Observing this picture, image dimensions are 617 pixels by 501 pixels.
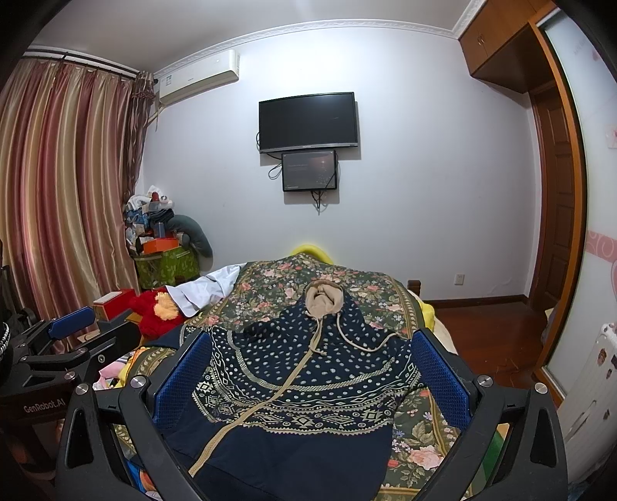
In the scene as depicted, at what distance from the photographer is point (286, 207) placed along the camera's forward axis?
5.901 feet

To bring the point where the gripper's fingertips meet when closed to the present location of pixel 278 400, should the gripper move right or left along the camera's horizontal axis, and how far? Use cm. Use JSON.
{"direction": "left", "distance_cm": 5.8}

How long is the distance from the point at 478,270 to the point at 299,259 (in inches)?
63.19

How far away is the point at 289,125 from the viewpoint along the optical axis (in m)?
1.558

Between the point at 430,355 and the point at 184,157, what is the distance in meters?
2.307

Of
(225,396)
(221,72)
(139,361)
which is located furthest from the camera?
(221,72)

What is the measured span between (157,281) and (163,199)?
0.681 metres

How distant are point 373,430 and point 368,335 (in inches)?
12.28

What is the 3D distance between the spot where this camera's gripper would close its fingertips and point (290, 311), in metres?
0.595

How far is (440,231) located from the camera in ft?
5.430

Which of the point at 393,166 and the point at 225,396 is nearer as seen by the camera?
the point at 225,396

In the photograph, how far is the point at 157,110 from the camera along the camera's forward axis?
1696mm

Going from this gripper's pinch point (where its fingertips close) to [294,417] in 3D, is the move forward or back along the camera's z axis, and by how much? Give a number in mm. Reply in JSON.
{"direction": "forward", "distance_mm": 177}

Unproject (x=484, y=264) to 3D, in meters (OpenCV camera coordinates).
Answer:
(1.504, 0.041, 1.653)

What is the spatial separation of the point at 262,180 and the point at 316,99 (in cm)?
77.2

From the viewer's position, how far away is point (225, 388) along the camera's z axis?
444 millimetres

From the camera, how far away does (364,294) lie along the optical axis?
0.839m

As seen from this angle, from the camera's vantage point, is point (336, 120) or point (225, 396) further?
point (336, 120)

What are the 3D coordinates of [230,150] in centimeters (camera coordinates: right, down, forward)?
(-66.2, -91.0, 172.9)

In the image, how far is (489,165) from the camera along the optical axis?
1425 millimetres

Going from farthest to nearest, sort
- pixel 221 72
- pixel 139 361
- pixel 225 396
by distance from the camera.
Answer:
pixel 221 72
pixel 139 361
pixel 225 396

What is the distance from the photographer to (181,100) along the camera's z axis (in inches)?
65.20

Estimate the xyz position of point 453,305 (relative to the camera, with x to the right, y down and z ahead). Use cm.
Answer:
(125.0, 39.8, 177.4)

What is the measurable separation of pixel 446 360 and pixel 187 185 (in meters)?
2.245

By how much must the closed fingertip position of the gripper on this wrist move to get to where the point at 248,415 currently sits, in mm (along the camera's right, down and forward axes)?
(-100, 210, 179)

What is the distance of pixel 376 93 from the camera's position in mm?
1439

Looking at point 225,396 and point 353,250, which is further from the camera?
point 353,250
